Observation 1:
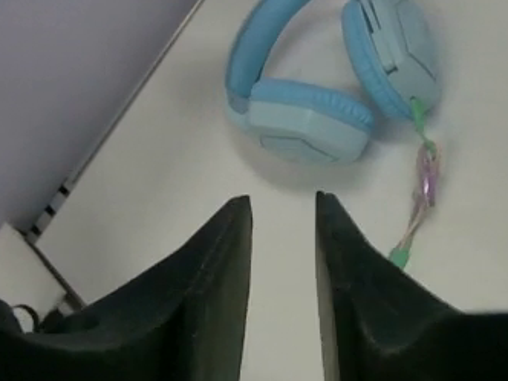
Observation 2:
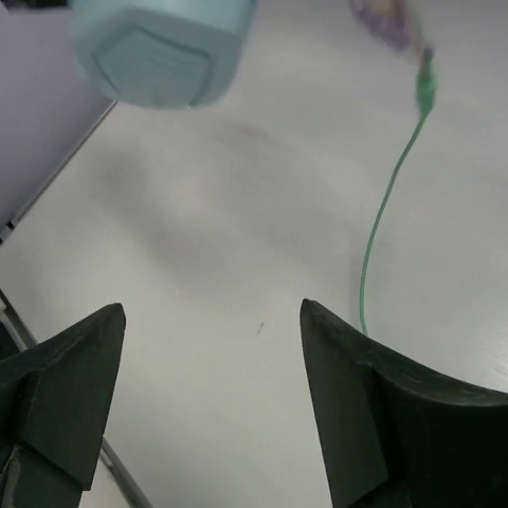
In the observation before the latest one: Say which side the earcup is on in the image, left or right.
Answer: right
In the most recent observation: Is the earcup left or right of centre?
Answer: left
